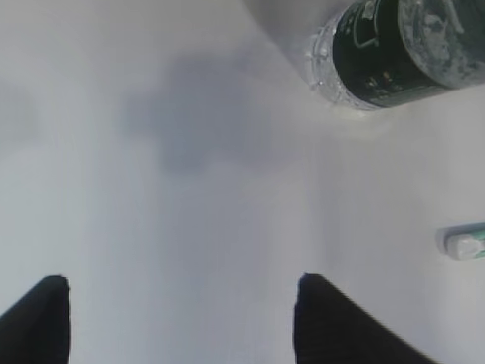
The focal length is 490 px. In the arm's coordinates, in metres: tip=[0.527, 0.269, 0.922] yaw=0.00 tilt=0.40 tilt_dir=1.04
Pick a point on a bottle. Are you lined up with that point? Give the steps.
Bottle: pixel (413, 41)
Going straight down, the gripper lands at: (121, 233)
Error right in the picture ≈ 0.110 m
Error up in the picture ≈ 0.088 m
Picture right, in the arm's axes = (cos(yaw), sin(yaw)) = (cos(0.00), sin(0.00)) = (1.000, 0.000)
Picture up, in the arm's axes = (-sin(yaw), cos(yaw)) = (0.000, 1.000)
Move = error right · picture right + error up · picture up = 0.110 · (1.000, 0.000) + 0.088 · (0.000, 1.000) = (0.110, 0.088) m
New position = tip + move = (0.527, 0.269) + (0.110, 0.088) = (0.637, 0.357) m
Length of the move = √(0.110² + 0.088²) = 0.141 m
Lined up (within 0.02 m)? 0.141 ≥ 0.02, so no
